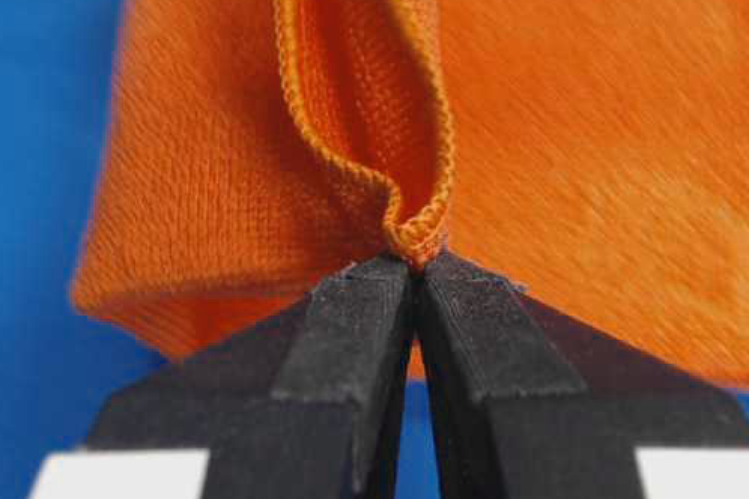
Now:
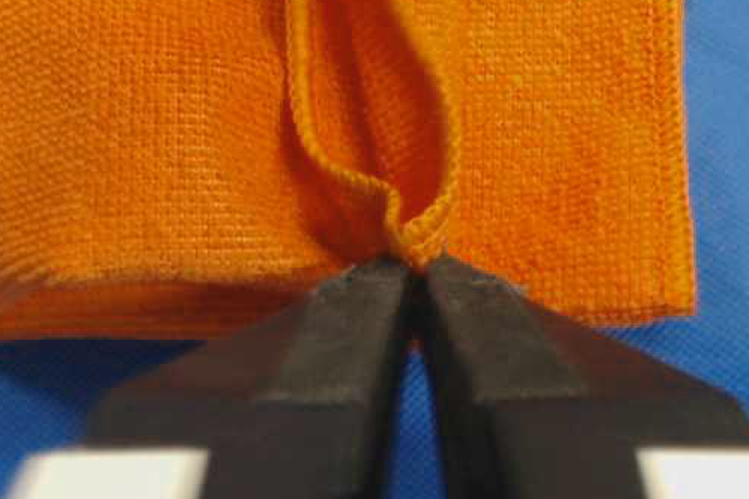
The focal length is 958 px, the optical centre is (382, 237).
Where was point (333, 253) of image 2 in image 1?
hidden
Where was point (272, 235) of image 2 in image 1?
hidden
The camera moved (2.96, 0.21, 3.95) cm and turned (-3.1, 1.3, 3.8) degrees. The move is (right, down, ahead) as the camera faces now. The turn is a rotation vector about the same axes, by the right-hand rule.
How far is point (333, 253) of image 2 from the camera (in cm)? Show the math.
In image 1: hidden, so can't triangulate
Depth ~ 16.4 cm
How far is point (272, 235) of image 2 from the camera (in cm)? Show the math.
In image 1: hidden, so can't triangulate
Depth ~ 16.3 cm
